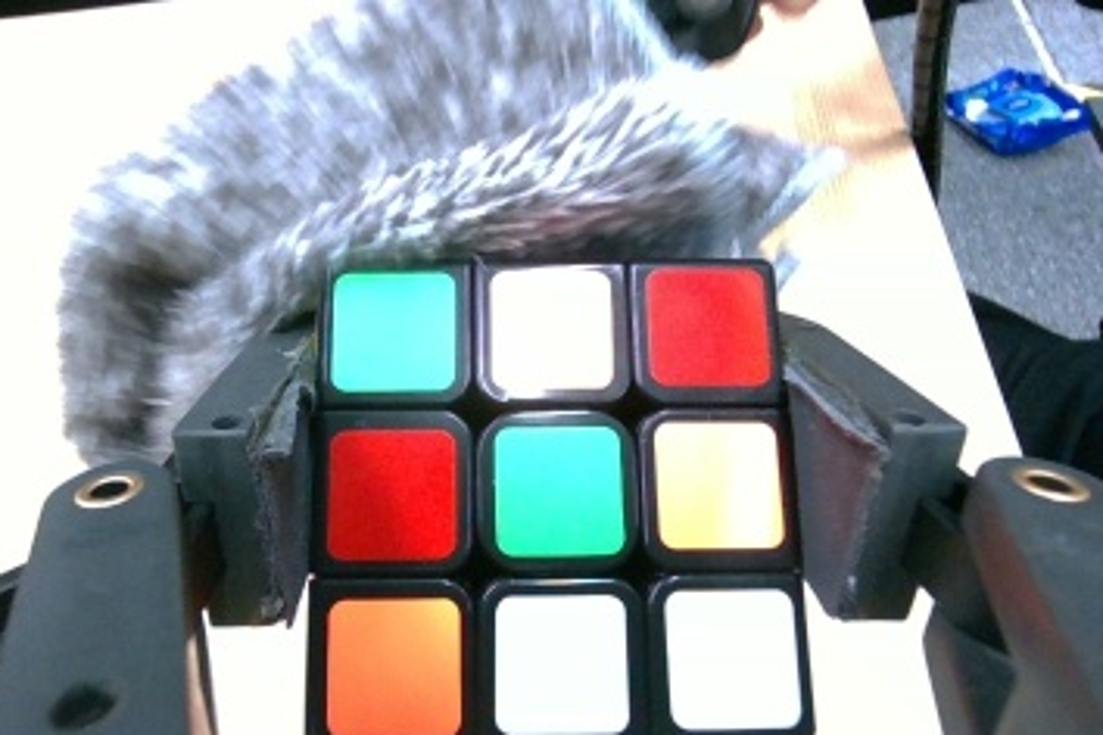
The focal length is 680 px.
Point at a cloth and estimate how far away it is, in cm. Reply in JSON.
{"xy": [456, 154], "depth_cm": 11.4}
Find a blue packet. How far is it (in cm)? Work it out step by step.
Pixel: (1020, 104)
Endpoints: (967, 131), (1068, 90)
Apparent size = sqrt((1068 - 967)**2 + (131 - 90)**2) = 109 px
Real size ~ 18.6 cm
Depth = focal length * real size / apparent size = 680 * 18.6 / 109 = 116.0 cm
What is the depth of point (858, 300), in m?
0.23
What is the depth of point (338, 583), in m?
0.08
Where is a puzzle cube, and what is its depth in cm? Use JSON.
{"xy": [553, 496], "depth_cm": 8.5}
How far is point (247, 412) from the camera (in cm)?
7.4
